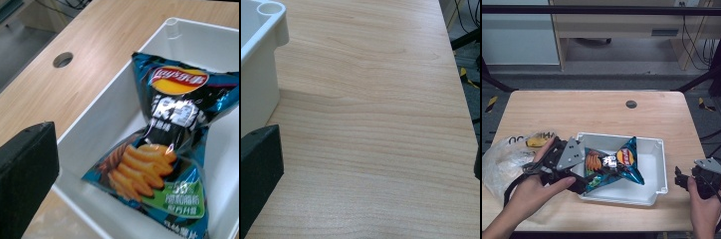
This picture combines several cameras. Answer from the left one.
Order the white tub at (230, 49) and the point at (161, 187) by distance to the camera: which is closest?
the point at (161, 187)
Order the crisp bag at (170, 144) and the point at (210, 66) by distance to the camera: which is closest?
the crisp bag at (170, 144)
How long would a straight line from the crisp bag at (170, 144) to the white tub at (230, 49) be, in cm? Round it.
20 cm
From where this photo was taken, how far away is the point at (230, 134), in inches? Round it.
12 in
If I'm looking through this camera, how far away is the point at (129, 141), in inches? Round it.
9 in
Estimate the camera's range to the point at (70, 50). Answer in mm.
529 mm
